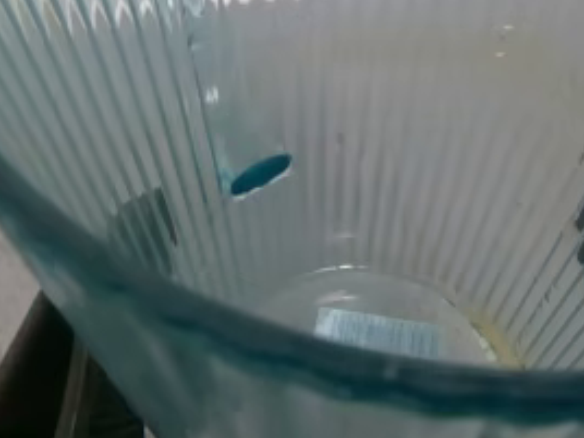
Please report the distance between the lens and point (x=332, y=55).
134 millimetres
What's the camera depth reading for point (x=434, y=1)?
126 millimetres
Could you estimate how much farther point (x=463, y=55) is from the camera than point (x=59, y=354)?
43 millimetres
Estimate the distance from the camera to point (x=345, y=38).
132 millimetres
What is the depth value of point (x=11, y=282)?
231 millimetres
For the log: distance between point (x=463, y=55) and point (x=11, y=282)?
167 millimetres
Range to point (x=59, y=7)?
93 millimetres
